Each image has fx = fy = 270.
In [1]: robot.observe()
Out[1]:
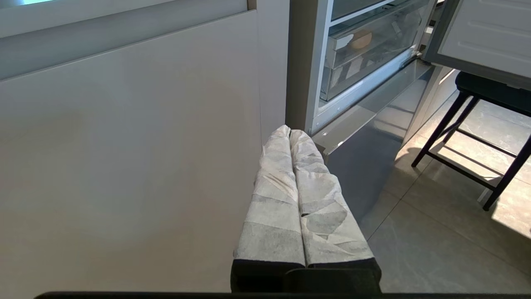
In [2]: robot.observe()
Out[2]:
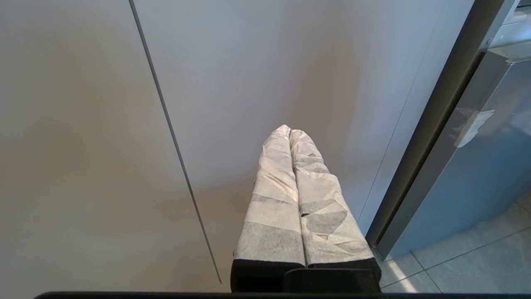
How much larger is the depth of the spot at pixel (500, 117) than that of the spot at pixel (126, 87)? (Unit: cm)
22.3
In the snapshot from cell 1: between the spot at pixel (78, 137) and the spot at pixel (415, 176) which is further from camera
spot at pixel (415, 176)
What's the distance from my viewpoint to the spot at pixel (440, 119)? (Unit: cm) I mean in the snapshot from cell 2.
61.4
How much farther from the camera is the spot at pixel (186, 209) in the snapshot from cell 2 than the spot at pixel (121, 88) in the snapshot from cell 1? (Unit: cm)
26.1
